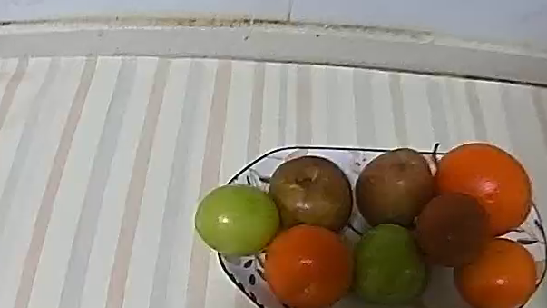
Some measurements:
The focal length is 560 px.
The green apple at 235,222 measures 2.4 in across.
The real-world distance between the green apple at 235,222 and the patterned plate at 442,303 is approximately 6.9 in.
